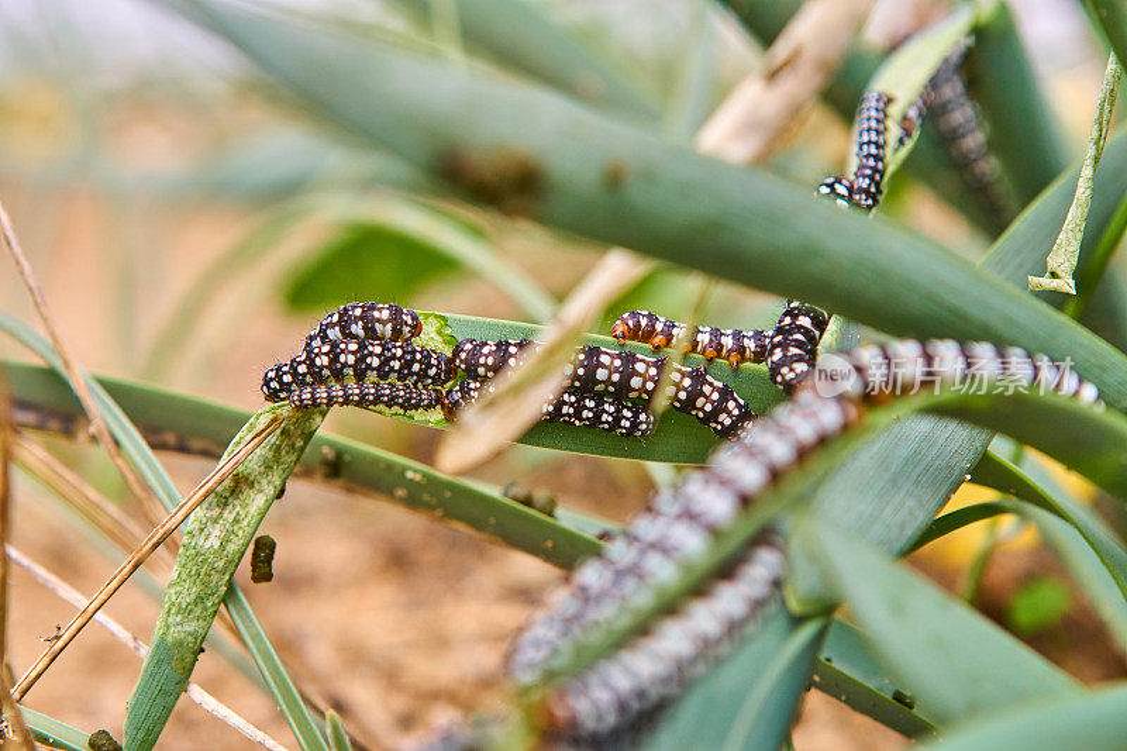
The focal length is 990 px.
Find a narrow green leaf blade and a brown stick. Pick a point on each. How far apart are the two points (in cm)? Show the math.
Narrow green leaf blade: pixel (933, 636), depth ≈ 7.4 cm
Brown stick: pixel (142, 555), depth ≈ 11.2 cm
Offset in the image plane ≈ 7.5 cm
Depth offset = 11.2 − 7.4 = 3.8 cm
Total distance = √(offset in the image plane² + depth offset²) = √(7.5² + 3.8²) = 8.4 cm
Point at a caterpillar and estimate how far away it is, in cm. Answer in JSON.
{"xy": [733, 492], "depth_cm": 7.5}
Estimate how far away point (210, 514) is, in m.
0.107
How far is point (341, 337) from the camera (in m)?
0.119
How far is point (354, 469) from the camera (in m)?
0.137
